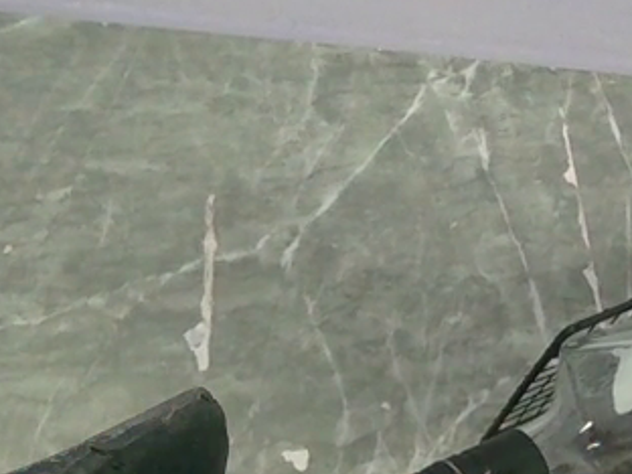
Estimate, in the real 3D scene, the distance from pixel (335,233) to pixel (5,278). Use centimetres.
16.7 centimetres
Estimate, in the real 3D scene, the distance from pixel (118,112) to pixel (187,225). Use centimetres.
8.2 centimetres
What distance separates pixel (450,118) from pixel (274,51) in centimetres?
11.6 centimetres
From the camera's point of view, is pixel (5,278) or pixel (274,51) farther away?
Pixel (274,51)
